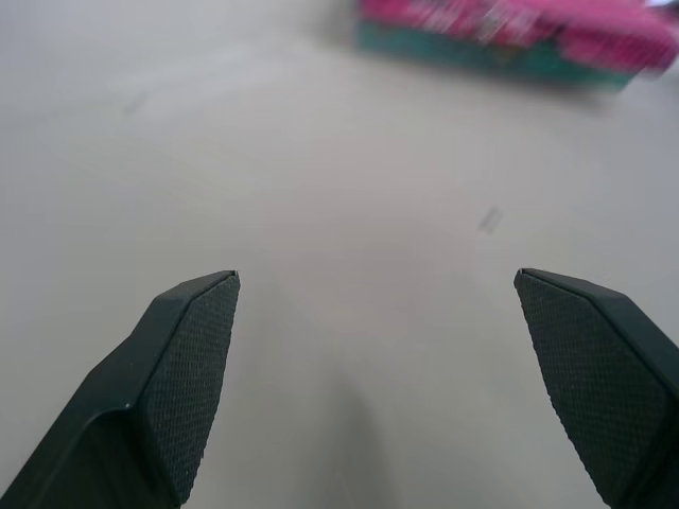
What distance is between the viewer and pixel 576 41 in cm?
29.7

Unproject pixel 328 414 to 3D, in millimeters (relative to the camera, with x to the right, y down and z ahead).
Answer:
(-3, 47, 124)

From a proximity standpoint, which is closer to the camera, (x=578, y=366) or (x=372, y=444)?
(x=578, y=366)

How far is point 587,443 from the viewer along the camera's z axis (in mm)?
73

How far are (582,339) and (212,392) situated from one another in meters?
0.070

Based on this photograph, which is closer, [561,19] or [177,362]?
[177,362]

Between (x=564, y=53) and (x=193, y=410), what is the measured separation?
351mm

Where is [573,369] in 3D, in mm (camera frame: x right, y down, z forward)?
(44, 21, 77)

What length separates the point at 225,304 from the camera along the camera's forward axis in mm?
92

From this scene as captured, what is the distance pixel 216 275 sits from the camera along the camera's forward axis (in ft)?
0.315

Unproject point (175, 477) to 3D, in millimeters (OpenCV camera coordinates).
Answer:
(-25, 34, 63)

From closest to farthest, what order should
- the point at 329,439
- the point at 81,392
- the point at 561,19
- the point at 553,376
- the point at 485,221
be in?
the point at 81,392 → the point at 553,376 → the point at 329,439 → the point at 485,221 → the point at 561,19

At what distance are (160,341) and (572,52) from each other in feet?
1.154

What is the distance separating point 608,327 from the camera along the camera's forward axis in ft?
0.221

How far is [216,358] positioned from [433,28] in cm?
30.8

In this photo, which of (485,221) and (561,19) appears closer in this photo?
(485,221)

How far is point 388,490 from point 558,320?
6.2 cm

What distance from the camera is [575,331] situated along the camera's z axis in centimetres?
7.7

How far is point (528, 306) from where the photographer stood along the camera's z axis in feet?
0.314

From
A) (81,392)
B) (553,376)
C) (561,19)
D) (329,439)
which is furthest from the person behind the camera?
(561,19)

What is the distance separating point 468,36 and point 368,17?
75 mm

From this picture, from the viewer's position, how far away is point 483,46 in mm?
313

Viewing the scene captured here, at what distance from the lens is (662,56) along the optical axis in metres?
0.294
